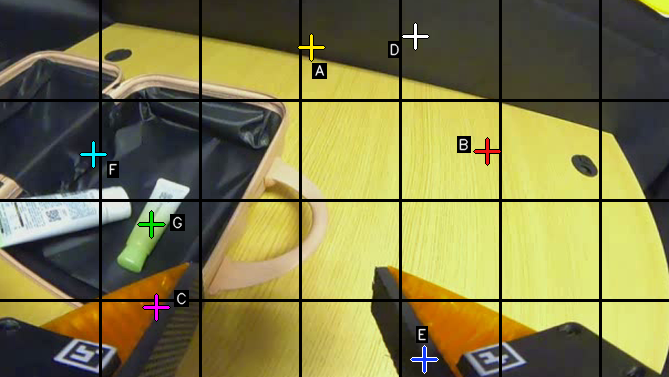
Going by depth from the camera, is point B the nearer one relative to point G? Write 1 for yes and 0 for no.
0
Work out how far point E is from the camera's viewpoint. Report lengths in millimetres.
About 92 millimetres from the camera.
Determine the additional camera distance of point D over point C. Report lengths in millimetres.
Close to 398 millimetres.
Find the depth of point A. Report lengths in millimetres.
Somewhere near 569 millimetres.
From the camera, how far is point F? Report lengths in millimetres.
Somewhere near 338 millimetres.
